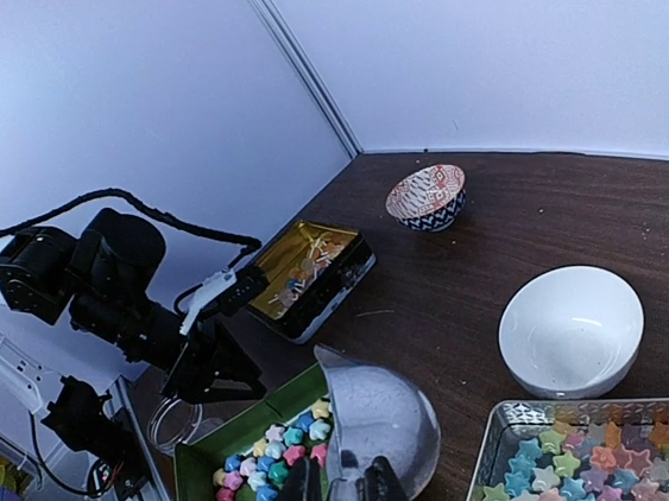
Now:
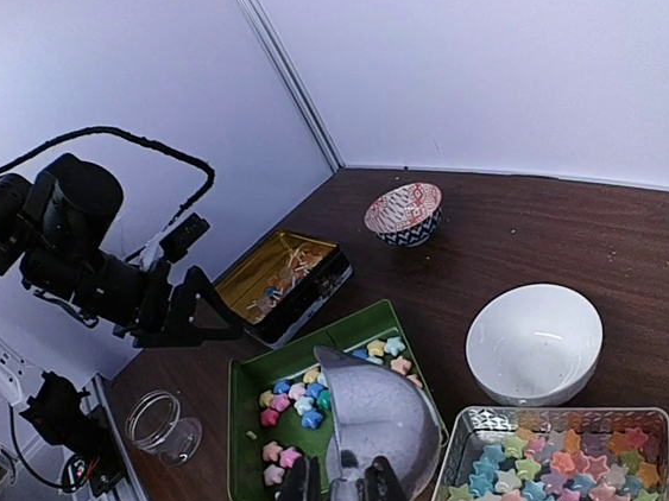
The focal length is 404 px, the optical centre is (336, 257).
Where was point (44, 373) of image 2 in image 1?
[63, 378]
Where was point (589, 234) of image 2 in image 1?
[621, 211]
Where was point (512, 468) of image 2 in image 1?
[550, 465]
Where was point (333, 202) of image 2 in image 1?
[353, 189]
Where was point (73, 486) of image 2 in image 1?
[98, 491]
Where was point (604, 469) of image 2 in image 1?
[647, 464]
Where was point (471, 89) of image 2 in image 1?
[488, 65]
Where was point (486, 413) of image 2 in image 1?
[521, 407]
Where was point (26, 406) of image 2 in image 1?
[47, 412]
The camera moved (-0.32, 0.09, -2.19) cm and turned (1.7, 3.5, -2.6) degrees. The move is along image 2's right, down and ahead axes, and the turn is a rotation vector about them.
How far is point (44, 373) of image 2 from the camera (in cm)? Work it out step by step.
In image 1: (63, 378)
Lens distortion: too large to triangulate
Depth by eye ≈ 45.1 cm
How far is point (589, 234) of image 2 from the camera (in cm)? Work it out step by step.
In image 1: (621, 211)
Lens distortion: too large to triangulate
Depth by eye ≈ 43.2 cm
